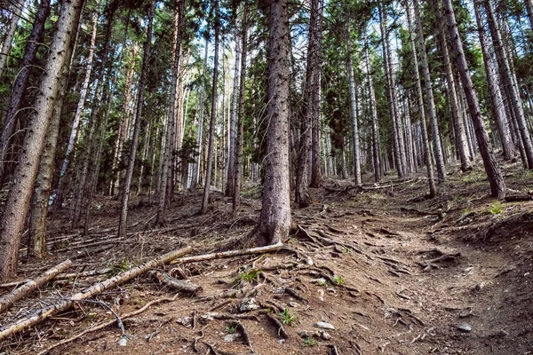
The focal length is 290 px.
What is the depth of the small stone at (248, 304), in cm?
373.4
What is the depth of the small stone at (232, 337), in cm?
318.8
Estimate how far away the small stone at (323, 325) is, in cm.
350.4
